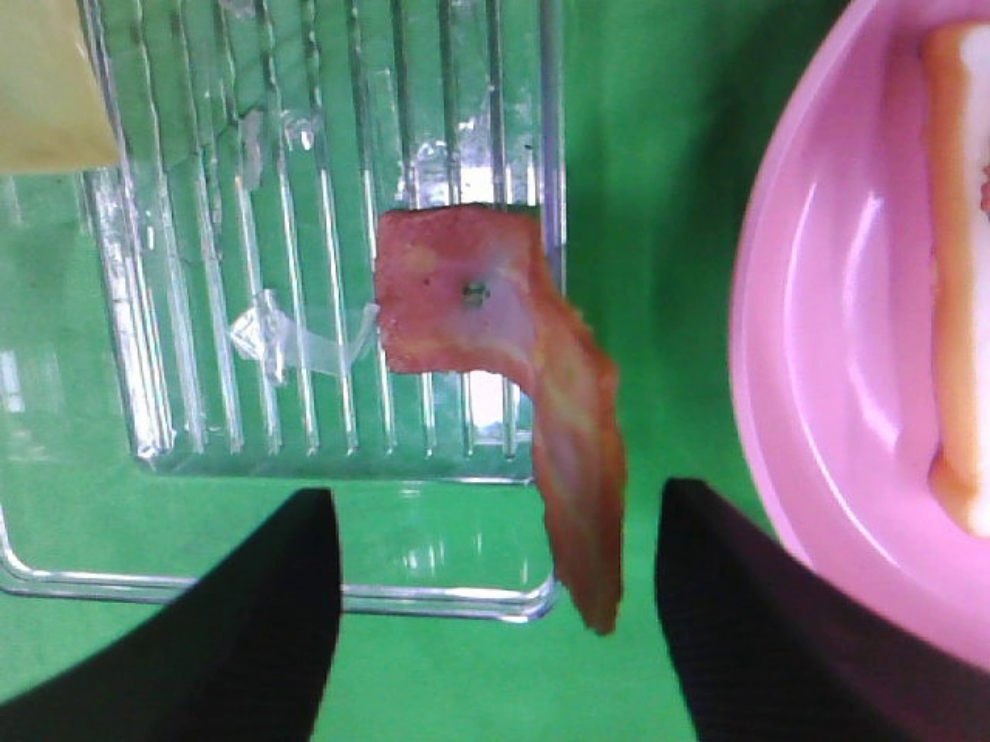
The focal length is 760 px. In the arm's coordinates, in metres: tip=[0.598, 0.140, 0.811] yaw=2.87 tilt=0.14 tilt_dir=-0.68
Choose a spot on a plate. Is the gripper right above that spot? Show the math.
Plate: pixel (829, 333)
Where the gripper would land: (524, 381)
Error right in the image ≈ 0.069 m
Error up in the image ≈ 0.017 m
Image right, in the arm's axes = (cos(yaw), sin(yaw)) = (cos(2.87), sin(2.87)) = (-0.963, 0.268)
Image up, in the arm's axes = (-sin(yaw), cos(yaw)) = (-0.268, -0.963)
Move = error right * image right + error up * image up = 0.069 * (-0.963, 0.268) + 0.017 * (-0.268, -0.963) = (-0.071, 0.002) m
New position = tip + move = (0.598, 0.140) + (-0.071, 0.002) = (0.527, 0.142) m
Length of the move = sqrt((-0.071)^2 + 0.002^2) = 0.071 m
Lined up (within 0.02 m)? 0.071 >= 0.02, so no
